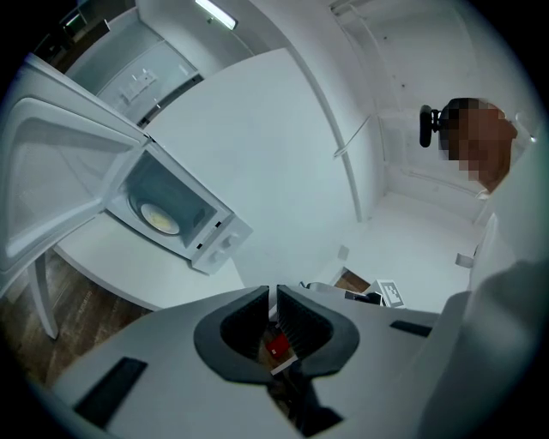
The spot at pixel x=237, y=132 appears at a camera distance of 0.663m.
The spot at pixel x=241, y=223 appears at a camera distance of 0.439m.
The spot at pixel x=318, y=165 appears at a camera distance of 1.050m.
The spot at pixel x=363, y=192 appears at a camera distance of 1.530m.
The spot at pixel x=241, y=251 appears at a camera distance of 0.970m.
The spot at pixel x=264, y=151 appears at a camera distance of 0.785m.
